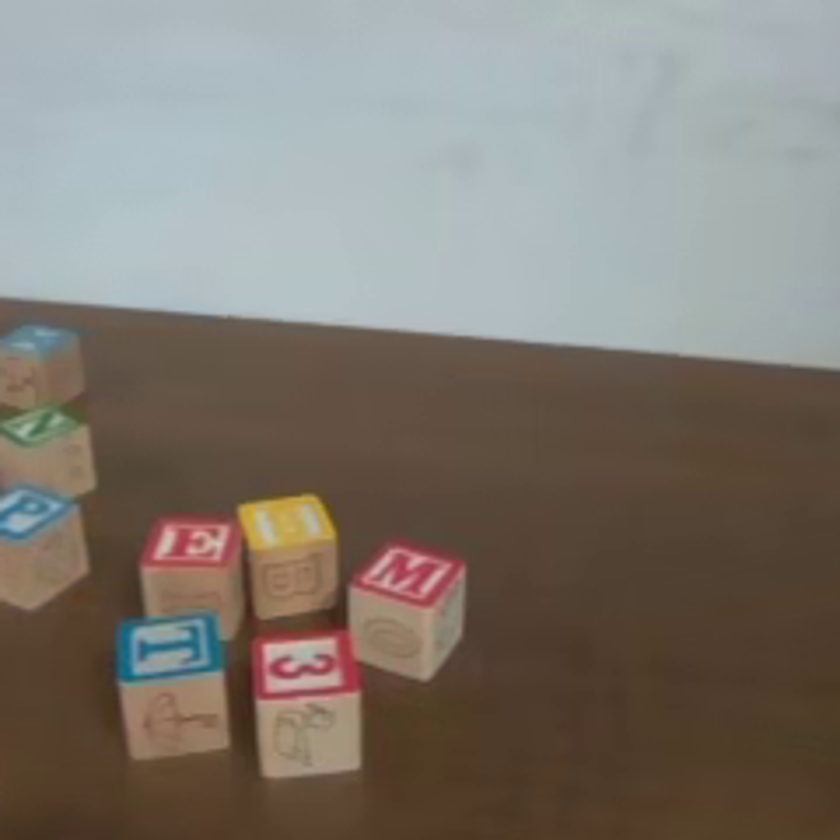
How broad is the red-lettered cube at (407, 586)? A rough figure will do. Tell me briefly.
A gripper closing on the red-lettered cube at (407, 586) needs an opening of about 0.04 metres.
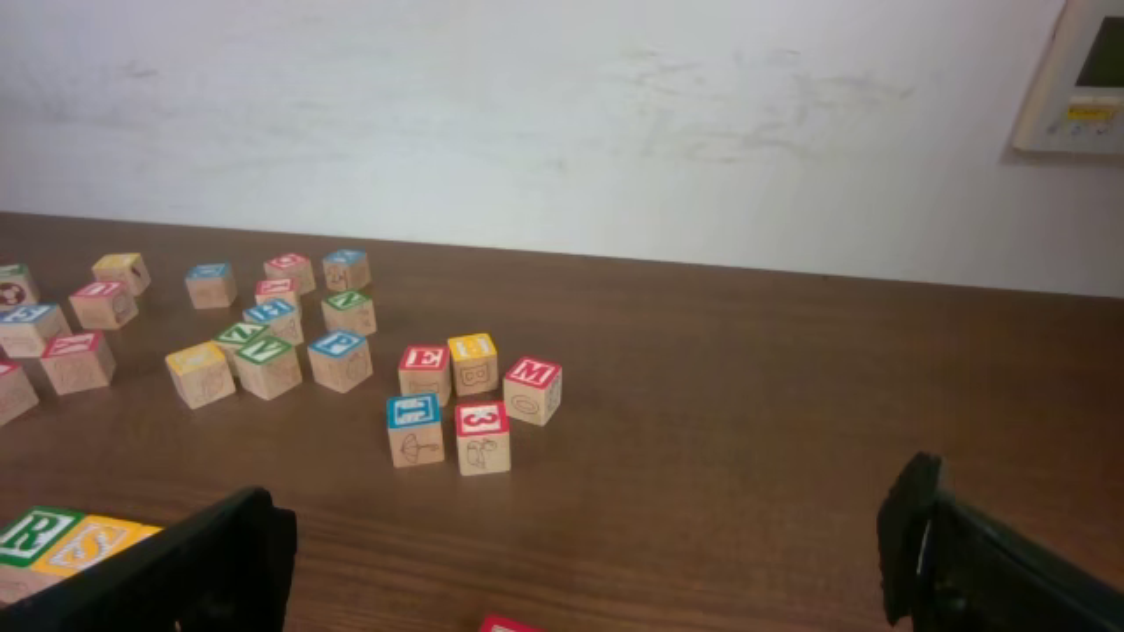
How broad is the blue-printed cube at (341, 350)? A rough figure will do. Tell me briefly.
A gripper closing on the blue-printed cube at (341, 350) needs an opening of about 0.04 metres.
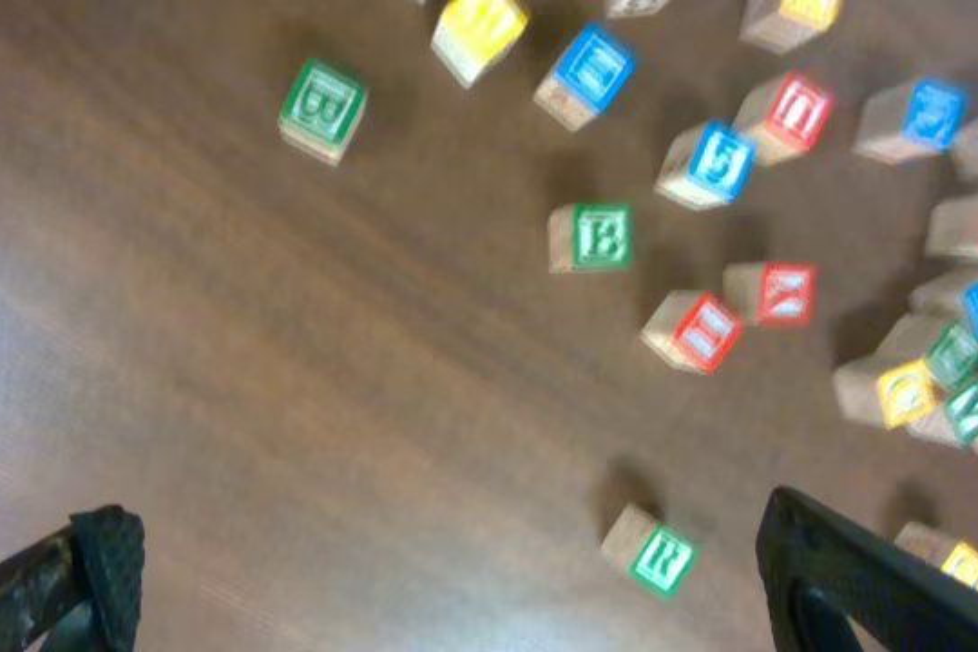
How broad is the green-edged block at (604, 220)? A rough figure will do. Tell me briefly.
A gripper closing on the green-edged block at (604, 220) needs an opening of about 0.03 metres.
